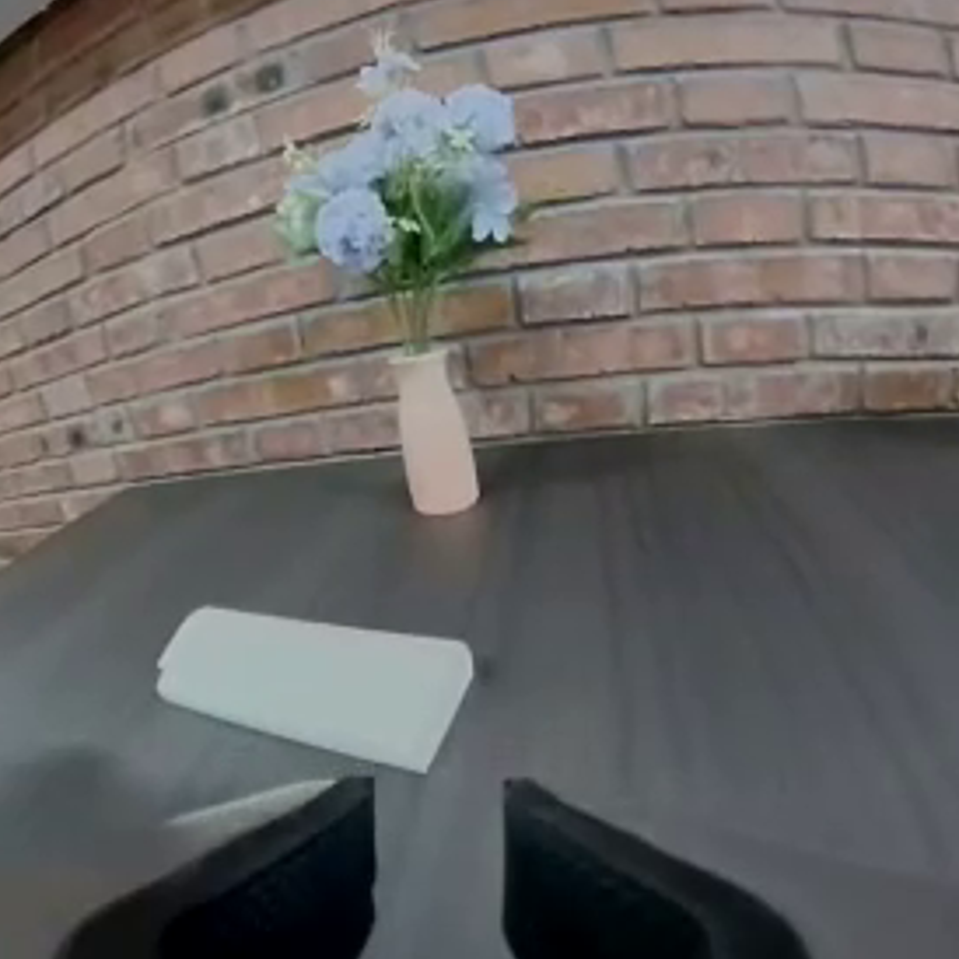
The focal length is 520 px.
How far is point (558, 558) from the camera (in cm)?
33.9
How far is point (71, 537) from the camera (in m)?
0.575
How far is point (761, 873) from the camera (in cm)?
13.6
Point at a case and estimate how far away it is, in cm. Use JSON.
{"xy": [313, 684], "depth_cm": 23.0}
